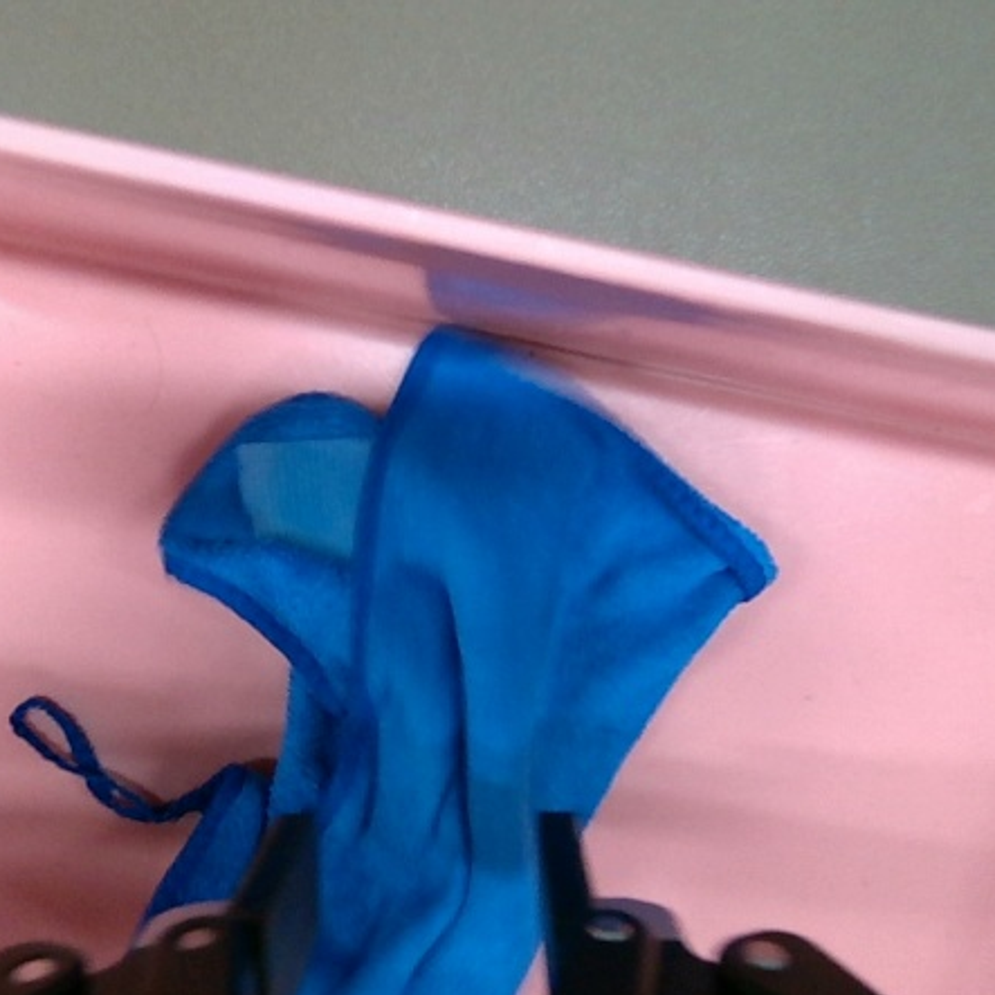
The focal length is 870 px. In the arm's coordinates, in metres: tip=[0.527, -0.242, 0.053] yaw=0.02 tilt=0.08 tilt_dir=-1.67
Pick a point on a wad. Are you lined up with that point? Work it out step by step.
Wad: at (477, 609)
Spot straight below the gripper: (431, 790)
Error right in the image: about 0.011 m
Error up in the image: about 0.041 m
Image right, in the arm's axes = (cos(yaw), sin(yaw)) = (cos(0.02), sin(0.02)) = (1.000, 0.020)
Image up, in the arm's axes = (-sin(yaw), cos(yaw)) = (-0.020, 1.000)
Move = error right * image right + error up * image up = 0.011 * (1.000, 0.020) + 0.041 * (-0.020, 1.000) = (0.010, 0.041) m
Goal = tip + move = (0.527, -0.242) + (0.010, 0.041) = (0.537, -0.201) m
Length of the move = sqrt(0.010^2 + 0.041^2) = 0.042 m
Lined up (within 0.02 m)? 0.042 >= 0.02, so no
